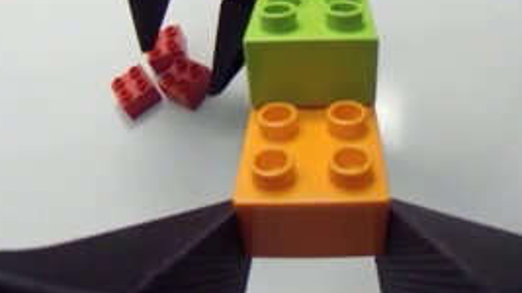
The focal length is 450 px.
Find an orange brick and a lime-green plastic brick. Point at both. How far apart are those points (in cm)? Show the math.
Orange brick: pixel (311, 182), depth ≈ 9.1 cm
Lime-green plastic brick: pixel (311, 40), depth ≈ 10.1 cm
Difference in the image plane ≈ 3.1 cm
Depth difference = 10.1 − 9.1 = 1.0 cm
Straight-line distance = √(difference in the image plane² + depth difference²) = √(3.1² + 1.0²) = 3.3 cm
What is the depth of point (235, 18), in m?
0.260
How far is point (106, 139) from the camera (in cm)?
33.3
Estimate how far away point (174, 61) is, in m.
0.341
